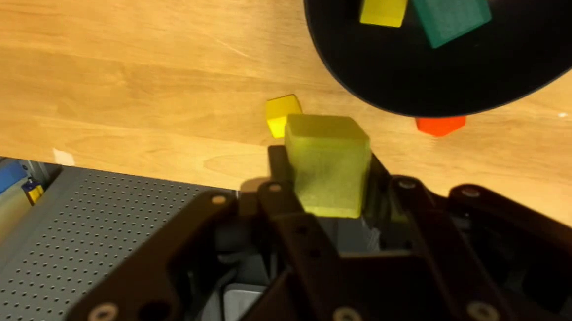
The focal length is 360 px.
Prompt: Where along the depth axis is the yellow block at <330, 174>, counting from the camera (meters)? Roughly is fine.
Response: 0.14 m

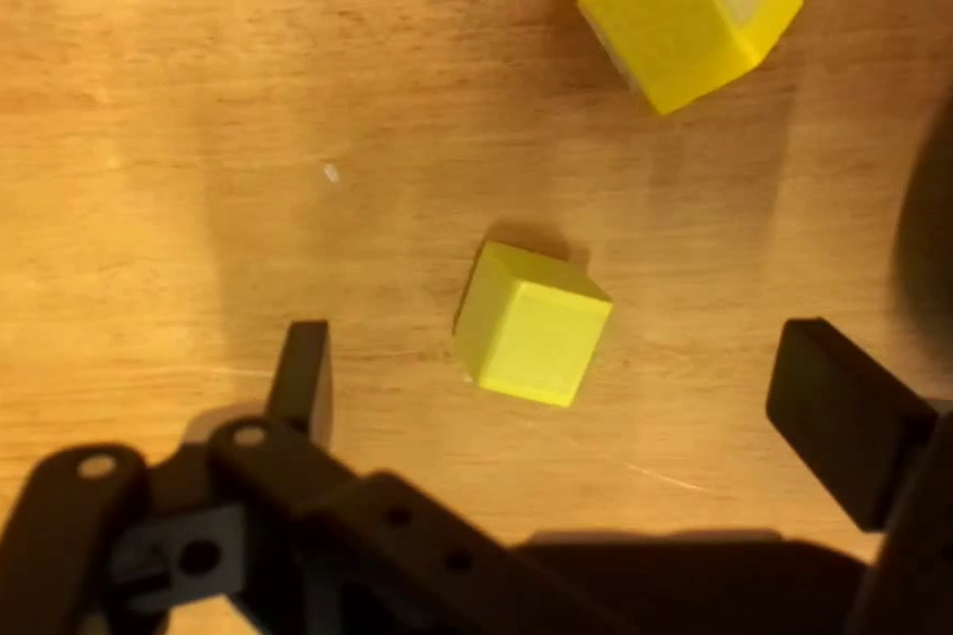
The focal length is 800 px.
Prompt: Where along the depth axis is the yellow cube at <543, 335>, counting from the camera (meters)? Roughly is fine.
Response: 0.22 m

